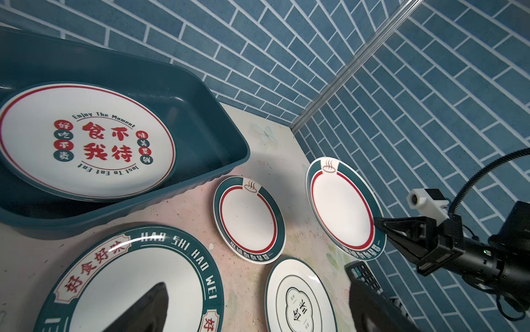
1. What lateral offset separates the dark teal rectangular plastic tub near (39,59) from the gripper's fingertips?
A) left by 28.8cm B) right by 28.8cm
A
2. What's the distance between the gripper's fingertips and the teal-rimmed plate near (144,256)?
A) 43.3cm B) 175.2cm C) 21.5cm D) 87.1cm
C
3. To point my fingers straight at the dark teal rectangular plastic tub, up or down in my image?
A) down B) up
B
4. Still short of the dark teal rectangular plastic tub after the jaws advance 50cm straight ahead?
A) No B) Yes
A
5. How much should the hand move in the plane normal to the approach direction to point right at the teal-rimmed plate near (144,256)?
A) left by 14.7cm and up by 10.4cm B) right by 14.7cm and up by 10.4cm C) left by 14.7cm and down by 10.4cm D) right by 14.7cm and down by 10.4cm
C
